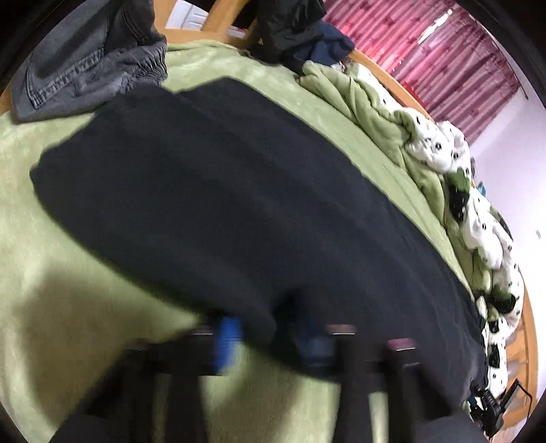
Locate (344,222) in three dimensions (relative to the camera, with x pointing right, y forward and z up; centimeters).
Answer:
(7.0, 19.0, 1.3)

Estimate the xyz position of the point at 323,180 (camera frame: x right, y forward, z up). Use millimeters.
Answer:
(59, 222, 63)

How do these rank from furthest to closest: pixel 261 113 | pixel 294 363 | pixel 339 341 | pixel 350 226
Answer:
1. pixel 261 113
2. pixel 350 226
3. pixel 294 363
4. pixel 339 341

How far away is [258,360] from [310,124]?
0.37 meters

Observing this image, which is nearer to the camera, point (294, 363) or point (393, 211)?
point (294, 363)

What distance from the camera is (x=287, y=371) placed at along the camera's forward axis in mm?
105

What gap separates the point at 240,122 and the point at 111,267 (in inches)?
7.24

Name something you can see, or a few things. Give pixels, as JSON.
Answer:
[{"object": "white flowered quilt", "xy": [440, 143]}, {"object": "black pants", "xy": [211, 191]}]

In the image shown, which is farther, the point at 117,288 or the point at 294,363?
the point at 294,363

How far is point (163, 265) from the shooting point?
0.09m

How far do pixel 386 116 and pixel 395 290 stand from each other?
0.60 metres

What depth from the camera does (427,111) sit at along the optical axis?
1446 millimetres

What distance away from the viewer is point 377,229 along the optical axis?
0.774ft

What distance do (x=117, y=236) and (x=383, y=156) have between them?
65.0 centimetres

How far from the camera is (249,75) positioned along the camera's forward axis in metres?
0.35

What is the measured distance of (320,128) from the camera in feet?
1.17

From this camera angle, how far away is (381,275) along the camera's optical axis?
178mm

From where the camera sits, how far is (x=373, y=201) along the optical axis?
0.921 feet
